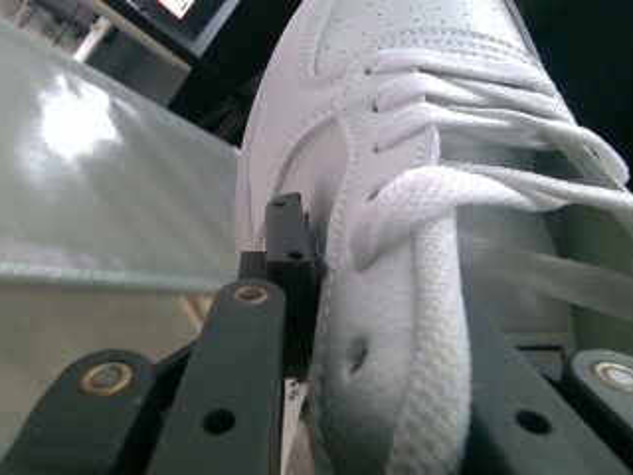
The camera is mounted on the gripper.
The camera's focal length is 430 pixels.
Tell me: the point at (335,127) or the point at (317,382), which is nearer the camera?
A: the point at (317,382)
B: the point at (335,127)
A
Tell me: the point at (380,244) or the point at (329,20), which is nearer the camera?
A: the point at (329,20)
B: the point at (380,244)
B
Tell me: the point at (430,20) or the point at (388,272), which is nearer the camera?
A: the point at (430,20)
B: the point at (388,272)
B
